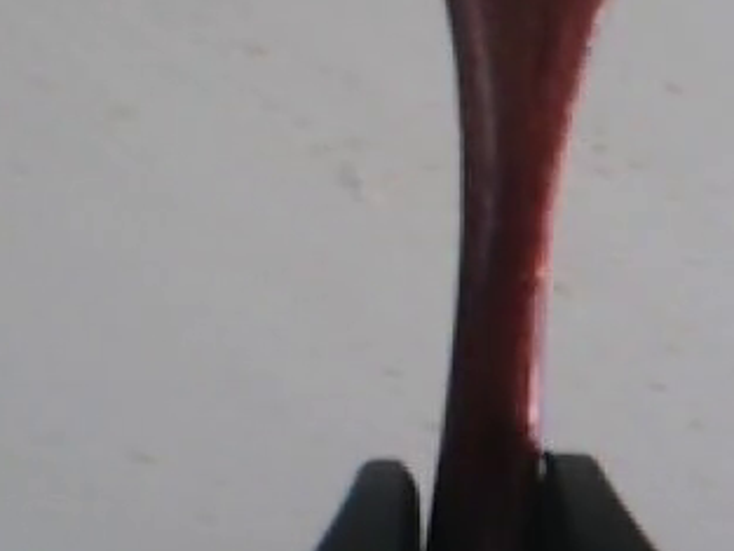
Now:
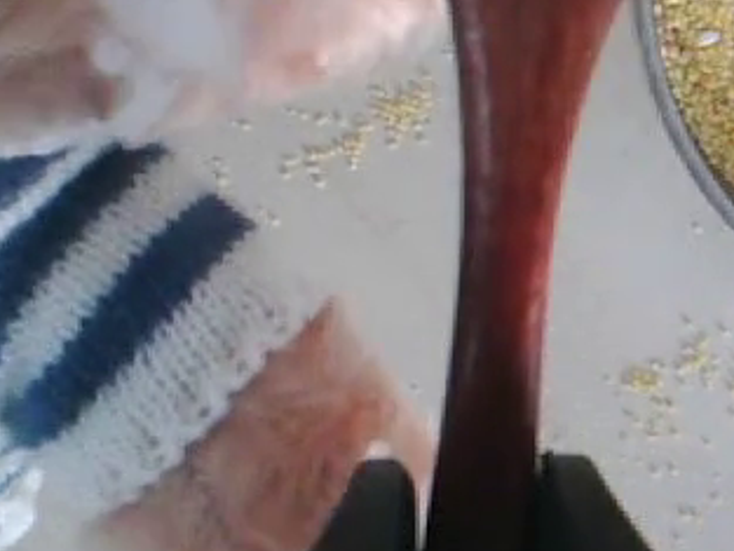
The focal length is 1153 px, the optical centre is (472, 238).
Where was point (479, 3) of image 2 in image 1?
moved
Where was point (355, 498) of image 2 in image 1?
on the gripper
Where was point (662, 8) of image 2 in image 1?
out of view
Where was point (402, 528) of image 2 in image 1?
on the gripper
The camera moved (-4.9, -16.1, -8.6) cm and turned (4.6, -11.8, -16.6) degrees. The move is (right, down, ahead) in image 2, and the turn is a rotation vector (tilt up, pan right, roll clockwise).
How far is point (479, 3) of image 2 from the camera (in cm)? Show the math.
Match in image 1: it moved, so can't triangulate
Depth by eye ~ 9.6 cm
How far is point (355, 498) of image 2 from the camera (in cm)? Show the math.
Match in image 1: it moves with the camera, so can't triangulate
Depth by eye ~ 10.5 cm
